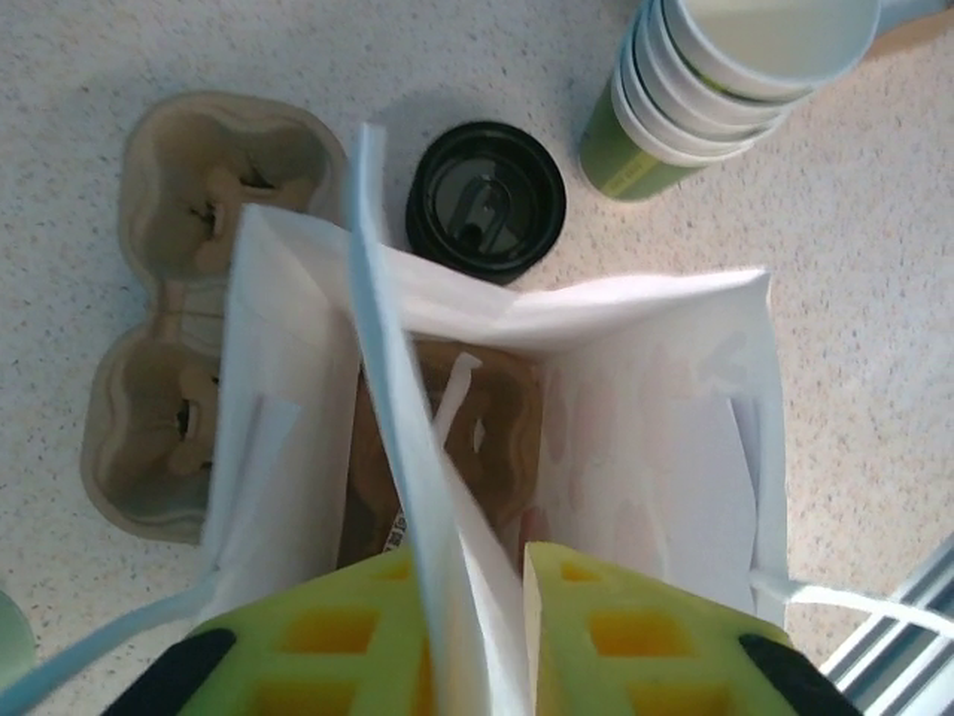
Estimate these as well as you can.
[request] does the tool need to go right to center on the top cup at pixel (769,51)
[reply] yes
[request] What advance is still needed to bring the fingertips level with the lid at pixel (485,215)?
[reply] Close to 27.6 cm.
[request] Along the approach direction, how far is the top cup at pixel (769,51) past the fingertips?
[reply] Looks like 19.5 cm.
